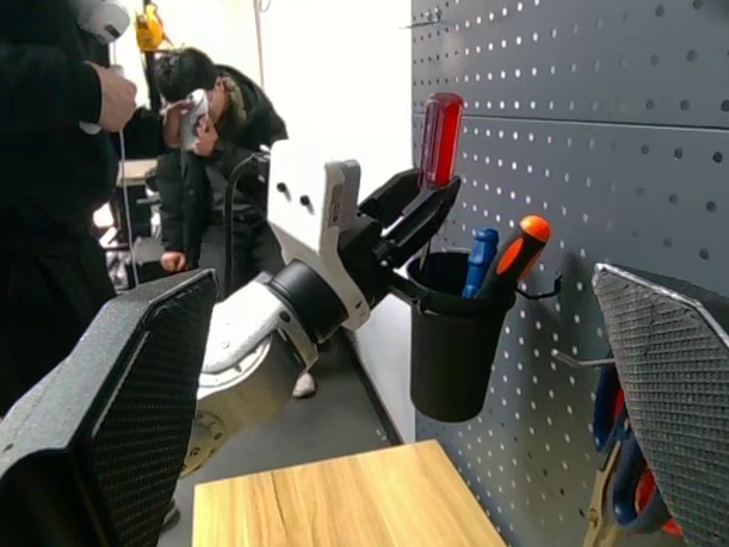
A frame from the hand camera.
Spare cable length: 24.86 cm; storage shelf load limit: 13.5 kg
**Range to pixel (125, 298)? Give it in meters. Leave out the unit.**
0.084

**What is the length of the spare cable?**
24.86 cm

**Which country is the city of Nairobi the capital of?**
Nairobi is the capital of Kenya.

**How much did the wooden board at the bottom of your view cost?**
I can't tell what the wooden board cost from a photo.

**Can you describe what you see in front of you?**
A white and black robot arm is gripping a red-handled tool at a black container on a grey pegboard, with a wooden surface below and people in dark clothes in the background.

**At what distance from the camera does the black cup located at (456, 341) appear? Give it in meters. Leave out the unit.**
0.400

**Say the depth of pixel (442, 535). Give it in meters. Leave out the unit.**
0.542

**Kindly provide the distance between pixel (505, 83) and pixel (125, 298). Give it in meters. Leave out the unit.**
0.419

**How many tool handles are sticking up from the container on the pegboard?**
Three handles

